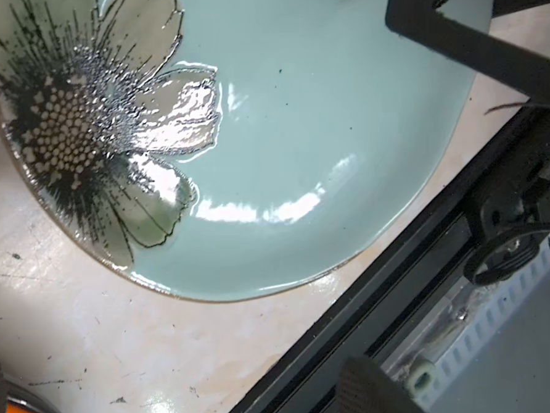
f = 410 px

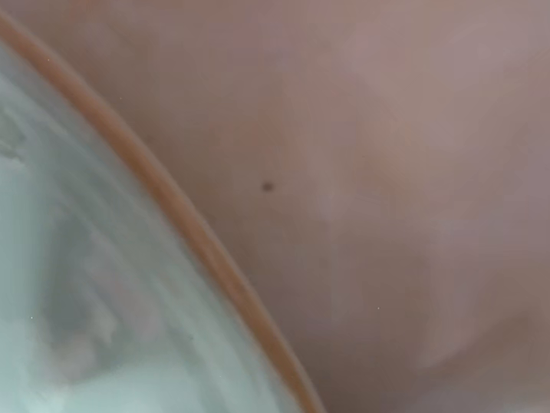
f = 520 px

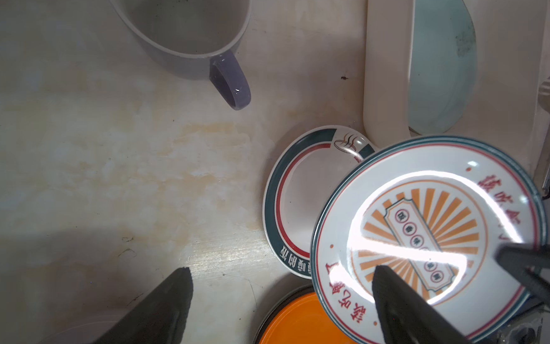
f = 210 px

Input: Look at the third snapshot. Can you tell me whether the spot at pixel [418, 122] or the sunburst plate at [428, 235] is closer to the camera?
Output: The closer one is the sunburst plate at [428, 235].
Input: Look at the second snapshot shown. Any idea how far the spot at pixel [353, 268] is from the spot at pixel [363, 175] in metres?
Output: About 0.014 metres apart.
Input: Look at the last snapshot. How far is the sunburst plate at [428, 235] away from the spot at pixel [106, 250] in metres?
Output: About 0.292 metres.
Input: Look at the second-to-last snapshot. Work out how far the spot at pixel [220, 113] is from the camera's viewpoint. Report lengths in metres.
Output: 0.073 metres.
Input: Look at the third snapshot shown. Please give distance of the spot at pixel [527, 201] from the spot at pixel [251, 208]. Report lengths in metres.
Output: Straight line: 0.237 metres.
